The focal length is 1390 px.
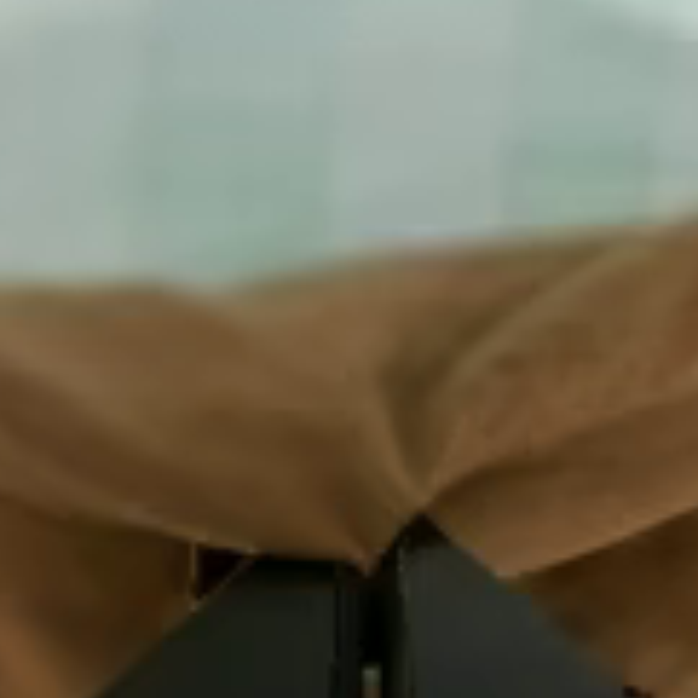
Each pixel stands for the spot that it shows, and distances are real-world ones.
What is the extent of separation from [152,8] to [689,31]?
0.120 m

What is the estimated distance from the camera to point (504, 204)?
0.283 meters

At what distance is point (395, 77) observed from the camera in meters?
0.266

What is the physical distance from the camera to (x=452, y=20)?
27.0cm

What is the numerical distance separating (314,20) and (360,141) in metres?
0.025

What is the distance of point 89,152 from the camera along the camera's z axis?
9.55 inches

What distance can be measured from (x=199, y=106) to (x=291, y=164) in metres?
0.021

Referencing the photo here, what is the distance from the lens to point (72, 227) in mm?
244

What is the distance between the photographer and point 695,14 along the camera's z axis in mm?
296

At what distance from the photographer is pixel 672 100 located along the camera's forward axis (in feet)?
0.975

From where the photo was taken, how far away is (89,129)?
0.242m

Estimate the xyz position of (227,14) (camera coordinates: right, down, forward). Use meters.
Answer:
(-0.022, -0.060, 0.250)

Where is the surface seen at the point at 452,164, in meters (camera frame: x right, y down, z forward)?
(0.021, -0.037, 0.276)

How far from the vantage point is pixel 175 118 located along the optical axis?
24.8cm

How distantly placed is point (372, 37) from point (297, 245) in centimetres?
4.2

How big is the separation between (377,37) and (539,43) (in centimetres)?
3.7

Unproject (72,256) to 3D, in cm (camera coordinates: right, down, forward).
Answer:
(-4.8, -1.6, 24.5)
